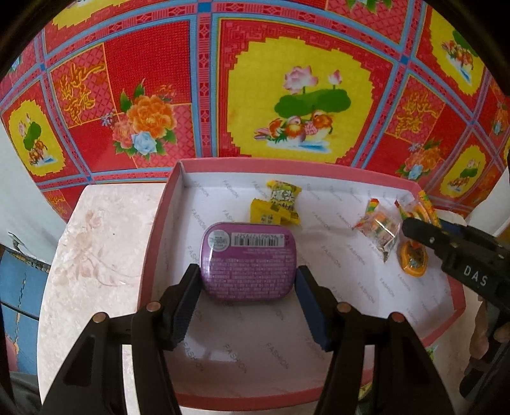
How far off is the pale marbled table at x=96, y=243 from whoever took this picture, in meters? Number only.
0.133

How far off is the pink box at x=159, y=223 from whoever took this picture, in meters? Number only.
0.123

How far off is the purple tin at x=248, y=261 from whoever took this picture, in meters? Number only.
0.110

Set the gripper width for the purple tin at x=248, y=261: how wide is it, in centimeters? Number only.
5.8

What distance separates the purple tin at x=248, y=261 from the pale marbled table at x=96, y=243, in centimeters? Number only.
13.6

